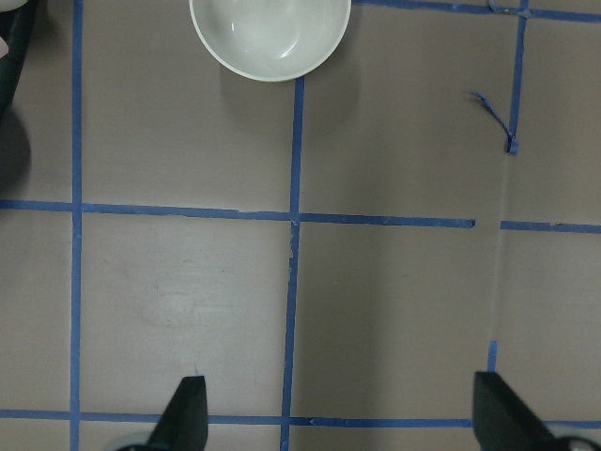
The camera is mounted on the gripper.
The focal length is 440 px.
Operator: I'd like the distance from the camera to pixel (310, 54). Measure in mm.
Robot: 436 mm
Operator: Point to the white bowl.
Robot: (270, 38)
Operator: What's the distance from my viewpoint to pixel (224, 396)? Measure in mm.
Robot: 504 mm
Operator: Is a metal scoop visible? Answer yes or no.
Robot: no
